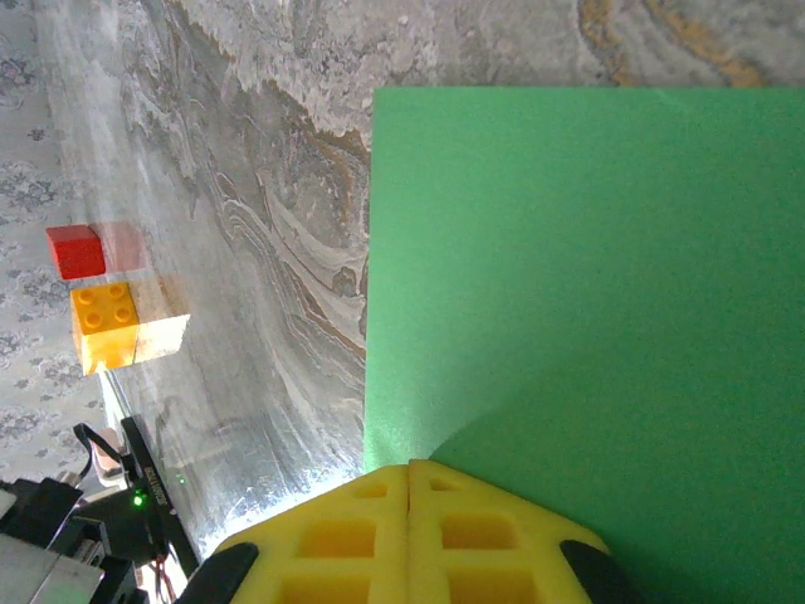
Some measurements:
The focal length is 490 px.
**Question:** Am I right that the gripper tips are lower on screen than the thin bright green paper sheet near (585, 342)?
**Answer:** Yes.

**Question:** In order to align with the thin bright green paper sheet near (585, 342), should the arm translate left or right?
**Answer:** Easy: right.

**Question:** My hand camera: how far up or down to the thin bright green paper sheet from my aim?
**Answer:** Go 41 millimetres up.

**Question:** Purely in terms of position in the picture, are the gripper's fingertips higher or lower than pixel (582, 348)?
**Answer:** The gripper's fingertips are lower in the picture.

